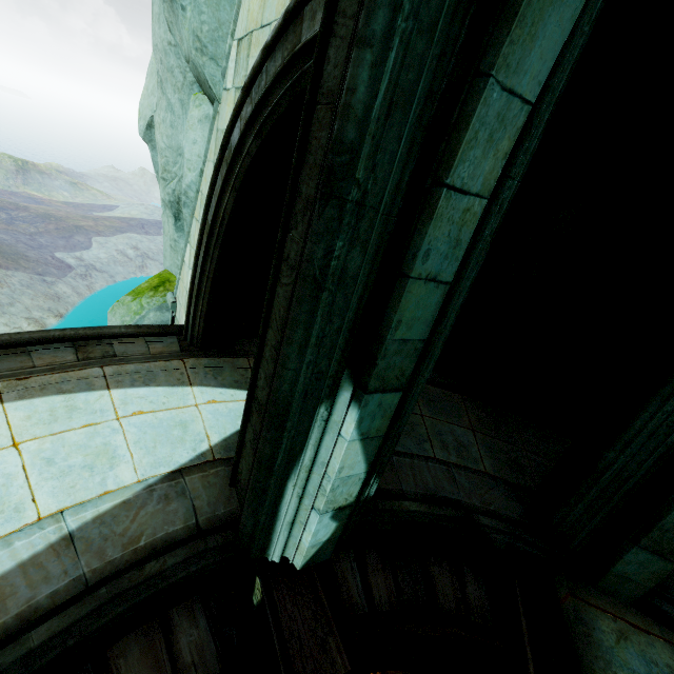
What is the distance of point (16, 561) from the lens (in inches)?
95.0

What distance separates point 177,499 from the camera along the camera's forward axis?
123 inches

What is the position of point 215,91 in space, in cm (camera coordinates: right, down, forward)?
(-138, -280, 384)

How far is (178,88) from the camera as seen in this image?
17.2 feet

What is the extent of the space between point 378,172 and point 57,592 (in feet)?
11.2

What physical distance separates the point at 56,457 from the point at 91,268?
44.3m

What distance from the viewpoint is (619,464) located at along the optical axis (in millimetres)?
3311

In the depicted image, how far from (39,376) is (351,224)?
4372 mm

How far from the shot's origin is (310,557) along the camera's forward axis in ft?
9.58

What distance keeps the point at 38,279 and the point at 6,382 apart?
123 feet

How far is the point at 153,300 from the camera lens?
23.3 ft

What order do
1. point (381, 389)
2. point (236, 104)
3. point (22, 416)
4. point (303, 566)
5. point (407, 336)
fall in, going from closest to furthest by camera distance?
point (407, 336), point (381, 389), point (303, 566), point (236, 104), point (22, 416)

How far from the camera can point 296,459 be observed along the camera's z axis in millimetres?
2459

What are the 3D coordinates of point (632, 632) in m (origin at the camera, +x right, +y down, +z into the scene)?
(2.88, 2.88, 3.28)

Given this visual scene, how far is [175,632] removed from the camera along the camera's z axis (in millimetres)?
2729

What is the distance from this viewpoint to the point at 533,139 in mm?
1955

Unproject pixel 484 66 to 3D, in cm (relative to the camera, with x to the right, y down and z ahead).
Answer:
(62, -114, 142)

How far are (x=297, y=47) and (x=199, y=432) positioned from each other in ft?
12.2

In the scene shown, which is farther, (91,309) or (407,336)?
(91,309)

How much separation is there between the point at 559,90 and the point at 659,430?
10.0 ft

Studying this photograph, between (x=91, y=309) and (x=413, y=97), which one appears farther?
(x=91, y=309)

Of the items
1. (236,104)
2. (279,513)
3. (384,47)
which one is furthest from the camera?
(236,104)

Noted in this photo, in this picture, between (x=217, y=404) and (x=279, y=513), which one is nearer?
(x=279, y=513)
